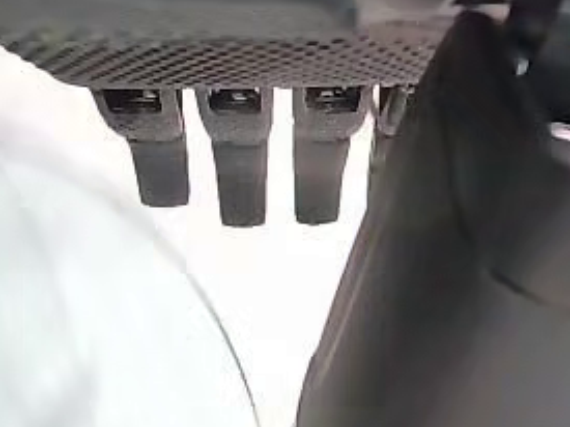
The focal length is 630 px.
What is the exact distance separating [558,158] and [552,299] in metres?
0.011

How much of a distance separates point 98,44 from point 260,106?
0.066m

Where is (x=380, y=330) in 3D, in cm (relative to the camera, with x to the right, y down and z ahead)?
(0.9, 1.2, 6.0)

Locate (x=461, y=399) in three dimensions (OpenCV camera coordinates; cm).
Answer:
(1.6, 1.7, 5.6)

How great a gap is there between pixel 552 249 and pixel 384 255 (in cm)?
1.6

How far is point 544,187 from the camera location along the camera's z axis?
4.7 centimetres

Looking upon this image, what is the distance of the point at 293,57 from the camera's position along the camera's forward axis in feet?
0.286

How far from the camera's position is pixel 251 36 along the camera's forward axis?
0.072 m

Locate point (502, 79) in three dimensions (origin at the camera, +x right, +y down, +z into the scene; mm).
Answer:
(17, -10, 50)

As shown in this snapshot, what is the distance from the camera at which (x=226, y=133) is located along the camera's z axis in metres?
0.152

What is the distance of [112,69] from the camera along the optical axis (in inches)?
3.58

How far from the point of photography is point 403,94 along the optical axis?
115 mm

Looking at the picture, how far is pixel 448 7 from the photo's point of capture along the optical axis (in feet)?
0.191

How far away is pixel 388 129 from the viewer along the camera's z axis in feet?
0.396

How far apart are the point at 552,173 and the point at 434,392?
0.075 feet

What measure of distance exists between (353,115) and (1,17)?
7.9 centimetres

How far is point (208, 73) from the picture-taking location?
95mm
